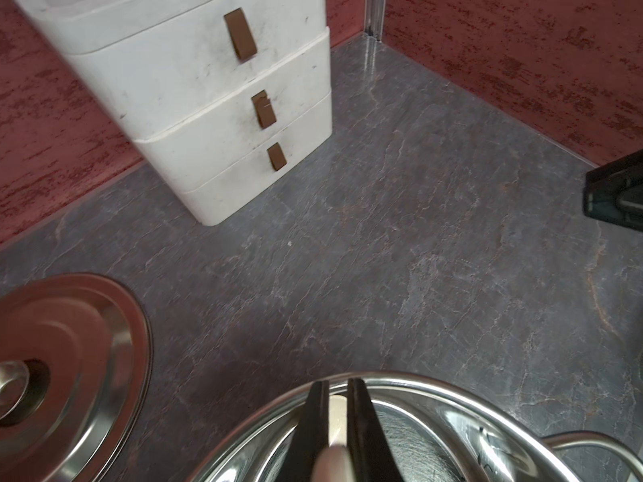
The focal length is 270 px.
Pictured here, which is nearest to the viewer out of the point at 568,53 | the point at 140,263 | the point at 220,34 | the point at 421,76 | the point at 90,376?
the point at 220,34

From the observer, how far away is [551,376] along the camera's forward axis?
29.5cm

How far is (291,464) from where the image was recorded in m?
0.062

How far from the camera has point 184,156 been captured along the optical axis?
30.8 centimetres

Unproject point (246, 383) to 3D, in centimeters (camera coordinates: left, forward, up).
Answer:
(8.4, 31.7, -15.3)

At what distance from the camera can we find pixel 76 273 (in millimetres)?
390

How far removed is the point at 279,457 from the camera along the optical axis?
0.914ft

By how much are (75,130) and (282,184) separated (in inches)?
11.91

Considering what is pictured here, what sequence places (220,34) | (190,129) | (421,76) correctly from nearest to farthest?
(220,34)
(190,129)
(421,76)

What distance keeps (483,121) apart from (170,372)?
23.77 inches

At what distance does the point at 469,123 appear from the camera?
1.562 ft

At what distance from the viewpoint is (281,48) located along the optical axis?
1.027 feet

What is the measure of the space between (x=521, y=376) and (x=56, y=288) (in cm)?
58.9

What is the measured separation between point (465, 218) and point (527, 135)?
216mm

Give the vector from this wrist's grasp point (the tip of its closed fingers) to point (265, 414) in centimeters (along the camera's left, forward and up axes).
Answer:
(3.7, 5.9, -4.1)

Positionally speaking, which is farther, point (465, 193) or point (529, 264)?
point (465, 193)

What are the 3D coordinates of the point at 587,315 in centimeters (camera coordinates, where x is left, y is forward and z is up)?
(-33.6, 32.0, -8.9)

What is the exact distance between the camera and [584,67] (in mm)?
414

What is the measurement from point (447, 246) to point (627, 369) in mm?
235

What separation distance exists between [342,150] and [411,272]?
230mm

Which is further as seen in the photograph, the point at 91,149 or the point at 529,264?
the point at 91,149

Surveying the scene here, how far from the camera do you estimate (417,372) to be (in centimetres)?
30.8

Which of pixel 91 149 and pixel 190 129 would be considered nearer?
pixel 190 129

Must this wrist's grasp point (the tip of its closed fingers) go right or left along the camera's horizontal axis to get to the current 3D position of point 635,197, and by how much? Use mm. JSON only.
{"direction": "right", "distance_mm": 147}

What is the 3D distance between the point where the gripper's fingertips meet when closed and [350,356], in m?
0.241

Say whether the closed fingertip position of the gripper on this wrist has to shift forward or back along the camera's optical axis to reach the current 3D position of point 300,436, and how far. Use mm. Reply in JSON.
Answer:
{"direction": "back", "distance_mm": 26}

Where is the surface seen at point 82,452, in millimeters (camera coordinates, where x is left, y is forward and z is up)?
(240, 292, -200)
